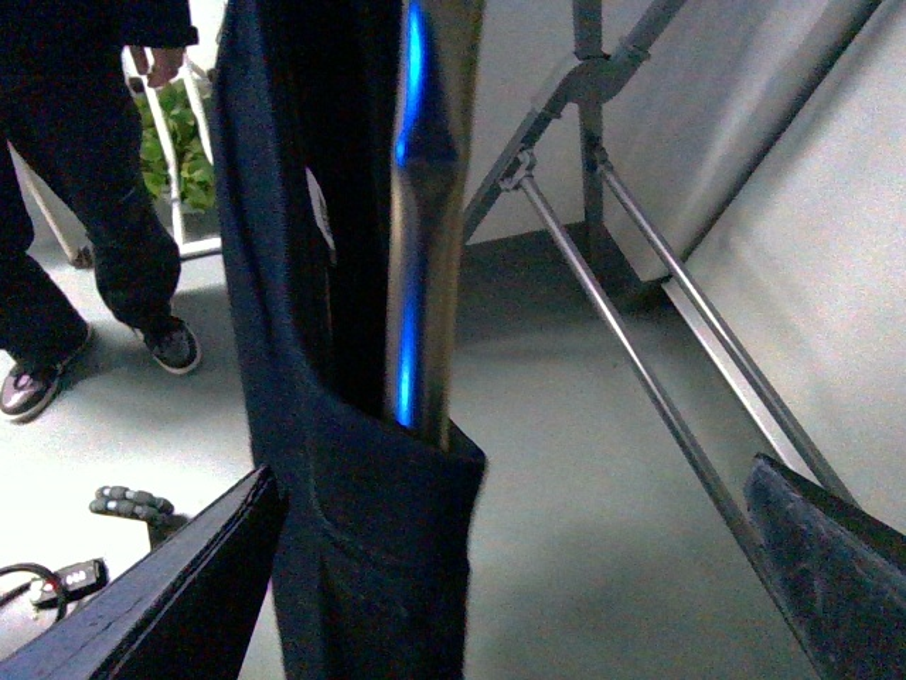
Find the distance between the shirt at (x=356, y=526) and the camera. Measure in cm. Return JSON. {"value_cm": 9}
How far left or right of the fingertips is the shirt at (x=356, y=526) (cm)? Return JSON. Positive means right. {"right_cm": -2}
